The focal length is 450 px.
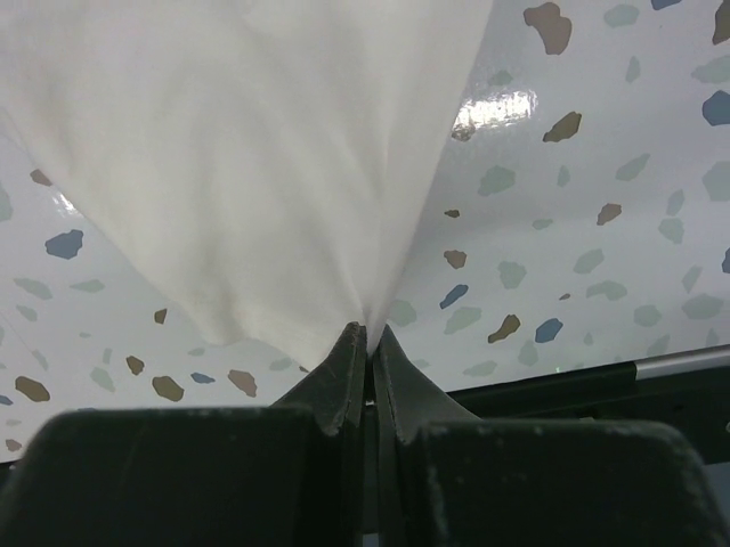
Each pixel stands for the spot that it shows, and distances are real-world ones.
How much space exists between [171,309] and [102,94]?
0.311ft

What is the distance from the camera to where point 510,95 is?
0.533 feet

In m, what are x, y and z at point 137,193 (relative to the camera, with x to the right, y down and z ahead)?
(-0.092, -0.034, 0.172)

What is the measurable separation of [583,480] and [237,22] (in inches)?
6.40

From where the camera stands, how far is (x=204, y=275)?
7.45 inches

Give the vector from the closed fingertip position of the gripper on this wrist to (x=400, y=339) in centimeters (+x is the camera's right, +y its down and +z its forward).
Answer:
(1.5, 1.1, 7.2)

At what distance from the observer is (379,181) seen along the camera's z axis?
17.3cm

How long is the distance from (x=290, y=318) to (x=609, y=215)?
14.6cm

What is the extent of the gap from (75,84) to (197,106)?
4.2 cm

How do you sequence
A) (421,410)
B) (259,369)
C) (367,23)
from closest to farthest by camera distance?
(421,410), (367,23), (259,369)

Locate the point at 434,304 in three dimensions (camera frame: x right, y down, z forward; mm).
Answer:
(28, 11, 211)

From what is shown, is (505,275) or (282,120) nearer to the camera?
(282,120)

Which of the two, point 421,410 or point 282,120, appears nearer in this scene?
point 421,410

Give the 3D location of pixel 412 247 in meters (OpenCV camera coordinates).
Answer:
(0.016, -0.014, 0.194)

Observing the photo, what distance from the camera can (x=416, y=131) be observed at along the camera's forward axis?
16.7 centimetres

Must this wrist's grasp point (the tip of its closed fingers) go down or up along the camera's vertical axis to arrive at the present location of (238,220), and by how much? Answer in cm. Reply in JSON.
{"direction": "up", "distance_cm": 4.2}

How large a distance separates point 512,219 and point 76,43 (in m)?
0.172

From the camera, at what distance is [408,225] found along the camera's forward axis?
0.187 meters

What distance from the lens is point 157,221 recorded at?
0.177 meters

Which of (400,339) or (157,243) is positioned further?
(400,339)

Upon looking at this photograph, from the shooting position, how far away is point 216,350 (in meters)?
0.222

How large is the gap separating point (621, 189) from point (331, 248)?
0.122 metres

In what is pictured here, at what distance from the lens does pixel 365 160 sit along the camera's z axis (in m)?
0.169

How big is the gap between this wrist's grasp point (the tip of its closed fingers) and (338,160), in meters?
0.067

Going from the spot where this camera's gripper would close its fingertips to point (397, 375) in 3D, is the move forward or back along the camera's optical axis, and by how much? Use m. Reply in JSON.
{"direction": "back", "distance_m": 0.053}

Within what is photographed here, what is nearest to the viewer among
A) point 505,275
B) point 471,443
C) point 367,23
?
point 471,443

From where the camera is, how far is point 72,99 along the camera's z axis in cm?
15.6
